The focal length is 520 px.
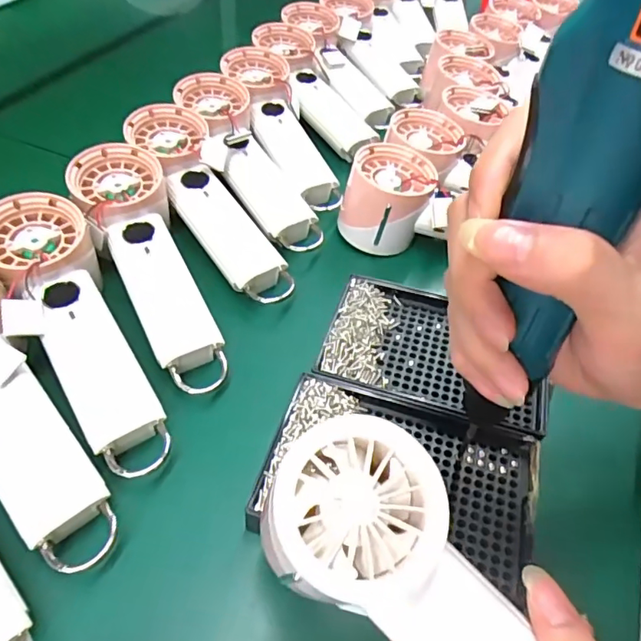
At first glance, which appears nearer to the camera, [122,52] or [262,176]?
[262,176]

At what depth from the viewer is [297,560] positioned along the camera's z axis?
6.87 inches

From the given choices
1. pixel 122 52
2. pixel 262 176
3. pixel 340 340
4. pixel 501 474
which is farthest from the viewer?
pixel 122 52

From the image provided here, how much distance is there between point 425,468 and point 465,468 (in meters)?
0.097

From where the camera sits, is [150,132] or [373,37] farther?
[373,37]

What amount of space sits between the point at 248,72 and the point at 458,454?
39.3 centimetres

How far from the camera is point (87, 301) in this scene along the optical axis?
319 millimetres

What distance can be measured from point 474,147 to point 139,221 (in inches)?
10.85

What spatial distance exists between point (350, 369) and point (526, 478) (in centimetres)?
11.2

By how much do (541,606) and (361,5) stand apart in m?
0.633

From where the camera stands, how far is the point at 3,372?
0.906 ft

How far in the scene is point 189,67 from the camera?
86.4 centimetres

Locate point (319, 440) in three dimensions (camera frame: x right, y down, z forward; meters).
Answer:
(0.000, 0.045, 0.195)

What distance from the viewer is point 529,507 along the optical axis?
0.260 meters

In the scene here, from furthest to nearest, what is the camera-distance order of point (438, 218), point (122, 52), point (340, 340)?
point (122, 52), point (438, 218), point (340, 340)

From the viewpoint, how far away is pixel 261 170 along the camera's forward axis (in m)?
0.423

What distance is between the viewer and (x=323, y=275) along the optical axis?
0.398m

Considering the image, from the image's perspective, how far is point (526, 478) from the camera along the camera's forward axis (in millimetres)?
279

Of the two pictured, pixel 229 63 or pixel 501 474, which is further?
pixel 229 63

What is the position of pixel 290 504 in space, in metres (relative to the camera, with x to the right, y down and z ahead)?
(-0.010, 0.065, 0.185)

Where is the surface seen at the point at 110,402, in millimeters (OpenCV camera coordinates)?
(-117, 46, 293)

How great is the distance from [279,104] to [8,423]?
1.139 feet

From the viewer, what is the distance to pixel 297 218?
400mm
